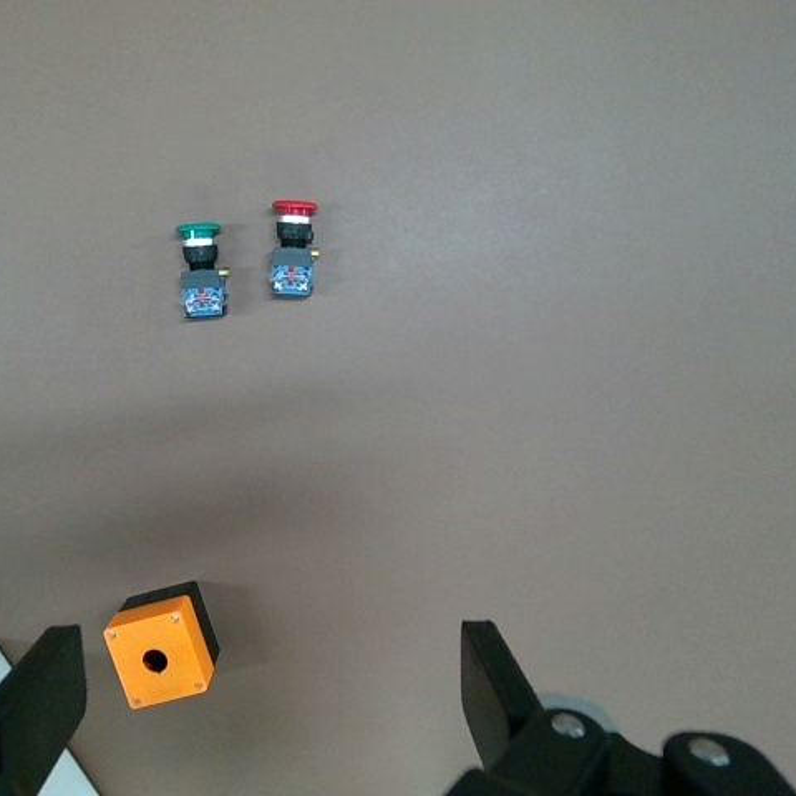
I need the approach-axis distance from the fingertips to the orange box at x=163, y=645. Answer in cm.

The orange box at x=163, y=645: 36.7cm.

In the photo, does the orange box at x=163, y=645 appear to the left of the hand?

Yes.

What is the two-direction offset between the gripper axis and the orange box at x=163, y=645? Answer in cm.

You'd move 11.7cm left and 19.5cm down.

